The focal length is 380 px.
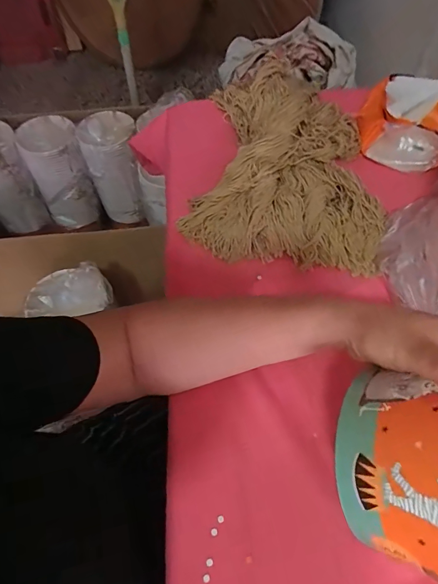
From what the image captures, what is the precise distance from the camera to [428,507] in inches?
7.89

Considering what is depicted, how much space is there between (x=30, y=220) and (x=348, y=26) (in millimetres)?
1149

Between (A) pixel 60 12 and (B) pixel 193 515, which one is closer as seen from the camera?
(B) pixel 193 515

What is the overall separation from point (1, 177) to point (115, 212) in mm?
332

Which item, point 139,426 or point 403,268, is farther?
point 139,426

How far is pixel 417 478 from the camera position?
0.206 metres

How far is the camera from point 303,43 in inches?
40.43

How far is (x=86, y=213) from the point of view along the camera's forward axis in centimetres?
123.9

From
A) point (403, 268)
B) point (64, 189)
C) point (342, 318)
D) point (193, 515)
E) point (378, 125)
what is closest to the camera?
point (342, 318)

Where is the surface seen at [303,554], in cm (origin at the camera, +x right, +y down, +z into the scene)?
(6.8, 21.2, 30.5)

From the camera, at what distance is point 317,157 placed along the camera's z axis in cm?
48.2

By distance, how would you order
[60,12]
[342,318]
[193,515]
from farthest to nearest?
[60,12] → [193,515] → [342,318]

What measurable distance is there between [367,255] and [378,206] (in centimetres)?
7.5

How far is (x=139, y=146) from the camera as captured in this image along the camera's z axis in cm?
65.8

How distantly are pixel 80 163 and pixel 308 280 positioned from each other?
882 millimetres

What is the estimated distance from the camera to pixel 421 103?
50.2 cm

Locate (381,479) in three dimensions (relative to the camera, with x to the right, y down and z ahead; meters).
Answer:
(0.096, 0.110, 0.222)

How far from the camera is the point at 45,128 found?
1.072 meters

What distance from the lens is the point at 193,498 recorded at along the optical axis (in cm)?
32.7

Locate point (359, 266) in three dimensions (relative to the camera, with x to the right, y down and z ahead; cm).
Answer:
(16.5, -3.0, 44.4)

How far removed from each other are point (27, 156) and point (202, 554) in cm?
108.0

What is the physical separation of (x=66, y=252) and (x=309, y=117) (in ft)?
2.070
